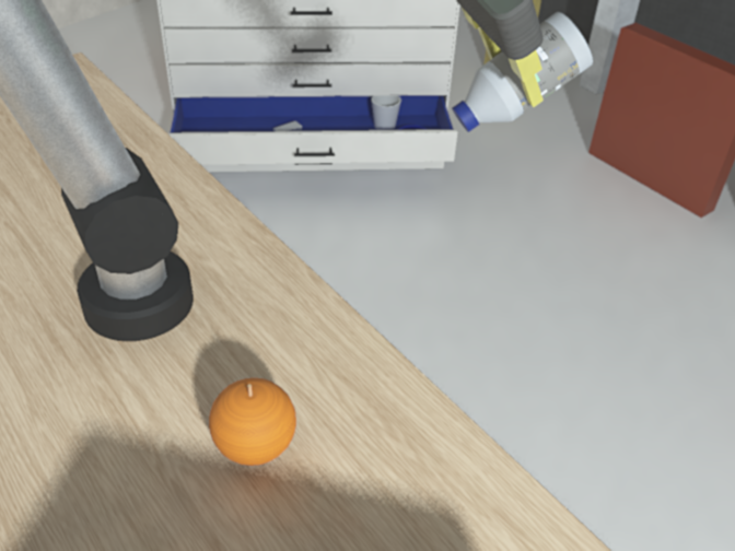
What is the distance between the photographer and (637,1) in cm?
255.9

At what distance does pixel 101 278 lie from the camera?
66.6cm

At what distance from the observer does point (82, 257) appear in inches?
29.99

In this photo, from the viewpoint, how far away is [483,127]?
2.525 metres

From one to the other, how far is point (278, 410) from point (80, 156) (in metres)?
0.233

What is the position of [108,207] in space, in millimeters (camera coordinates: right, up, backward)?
(-195, 52, -588)

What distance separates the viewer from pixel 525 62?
2.238 ft

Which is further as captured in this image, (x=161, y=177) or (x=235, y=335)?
(x=161, y=177)

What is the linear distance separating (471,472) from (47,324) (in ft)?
1.283

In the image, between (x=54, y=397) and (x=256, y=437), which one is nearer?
(x=256, y=437)

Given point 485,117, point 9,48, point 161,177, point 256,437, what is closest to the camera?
point 9,48

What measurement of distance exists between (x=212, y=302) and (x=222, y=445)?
0.630 ft

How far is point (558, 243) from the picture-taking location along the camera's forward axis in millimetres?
2084

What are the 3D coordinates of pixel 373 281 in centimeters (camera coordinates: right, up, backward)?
(1.5, -1.5, -194.1)

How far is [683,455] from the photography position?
5.181ft

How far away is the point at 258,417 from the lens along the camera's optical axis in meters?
0.554

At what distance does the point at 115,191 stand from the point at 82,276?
12.7cm

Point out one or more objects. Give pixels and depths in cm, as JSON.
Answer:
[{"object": "bottle", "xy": [508, 91], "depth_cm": 74.9}]
